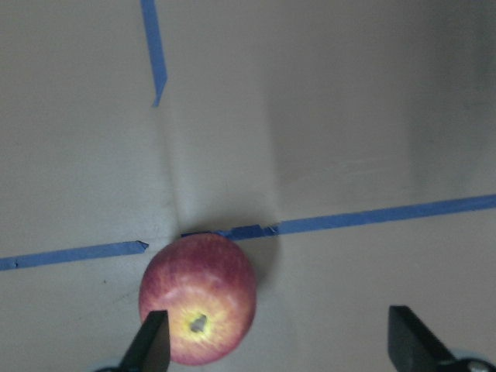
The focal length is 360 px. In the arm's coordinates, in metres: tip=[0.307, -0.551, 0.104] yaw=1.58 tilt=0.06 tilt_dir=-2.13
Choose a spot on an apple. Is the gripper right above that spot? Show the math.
Apple: at (200, 279)
Spot straight below the gripper: (273, 253)
Gap right in the picture ≈ -0.043 m
Gap up in the picture ≈ 0.001 m
Picture right, in the arm's axes = (cos(yaw), sin(yaw)) = (cos(1.58), sin(1.58)) = (-0.009, 1.000)
Picture up, in the arm's axes = (-sin(yaw), cos(yaw)) = (-1.000, -0.009)
Move = gap right × picture right + gap up × picture up = -0.043 × (-0.009, 1.000) + 0.001 × (-1.000, -0.009) = (-0.001, -0.043) m
New position = tip + move = (0.307, -0.551) + (-0.001, -0.043) = (0.306, -0.594) m
Length of the move = √((-0.001)² + (-0.043)²) = 0.043 m
Lined up (within 0.02 m)? 0.043 ≥ 0.02, so no
